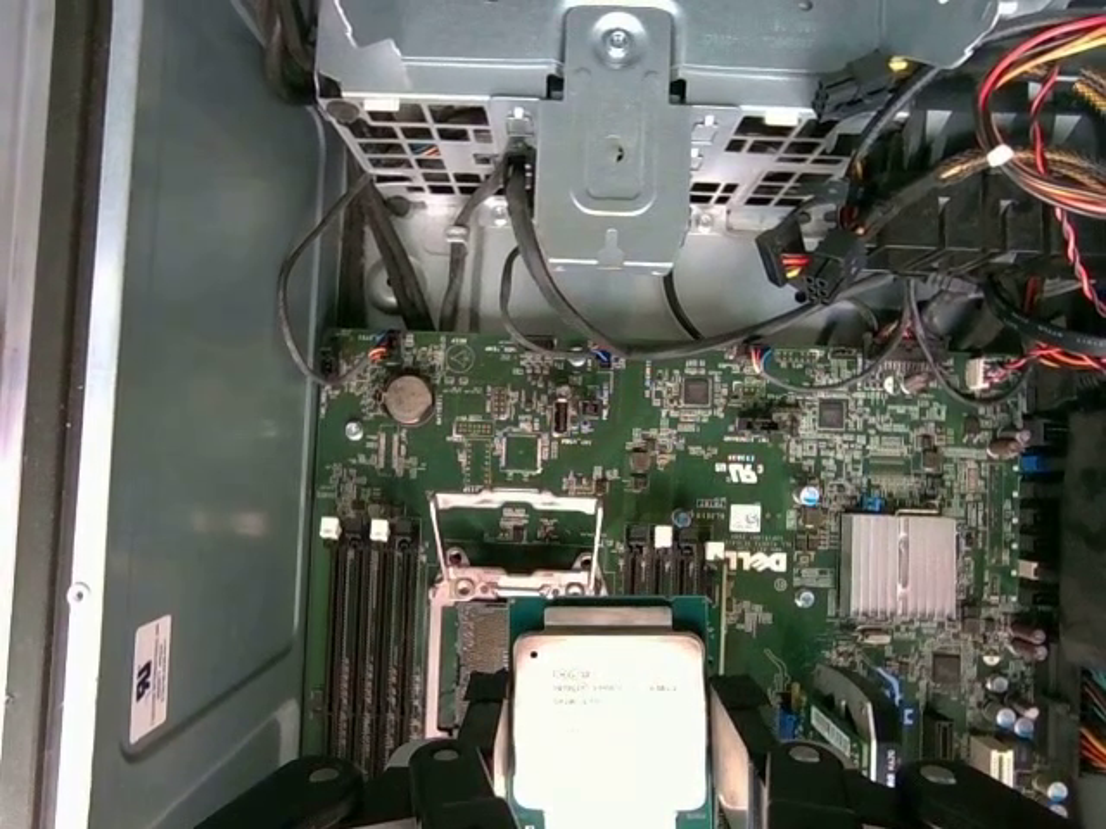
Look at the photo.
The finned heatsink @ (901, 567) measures 5 centimeters across.
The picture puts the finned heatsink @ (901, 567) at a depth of 28 centimeters.
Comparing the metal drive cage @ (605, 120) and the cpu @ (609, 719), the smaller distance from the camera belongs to the cpu.
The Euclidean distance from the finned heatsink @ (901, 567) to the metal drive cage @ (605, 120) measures 21 centimeters.
